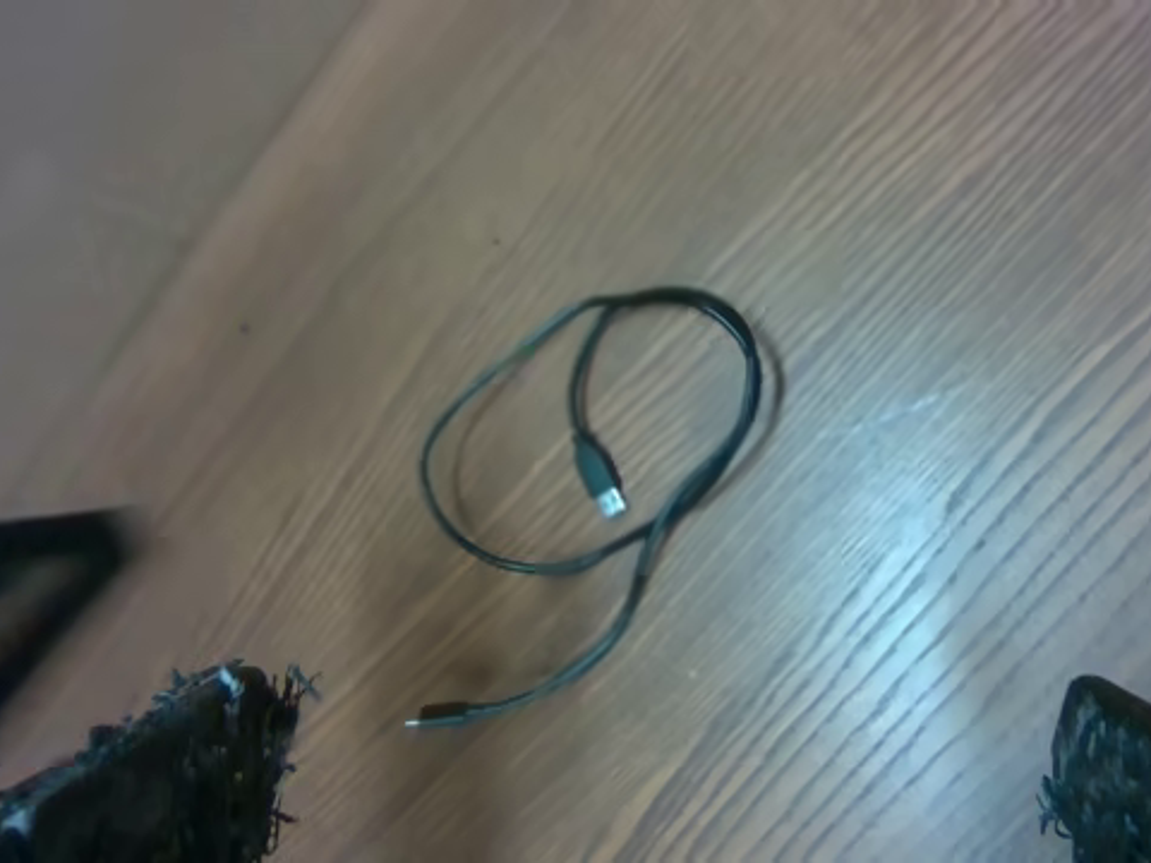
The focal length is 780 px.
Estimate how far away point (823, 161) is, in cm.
38.9
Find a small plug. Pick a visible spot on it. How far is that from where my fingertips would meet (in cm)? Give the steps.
Where the fingertips would meet: at (679, 713), depth ≈ 9.5 cm
Small plug: at (595, 466), depth ≈ 40.4 cm
Forward = object depth - fingertip depth = 40.4 - 9.5 = 30.9 cm
Right of the fingertips ≈ -4.4 cm
Down from the fingertips ≈ -1.5 cm
Distance = √(forward² + right² + down²) = √(30.9² + (-4.4)² + (-1.5)²) = 31.2 cm
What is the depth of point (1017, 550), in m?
0.32
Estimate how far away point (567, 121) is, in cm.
46.7
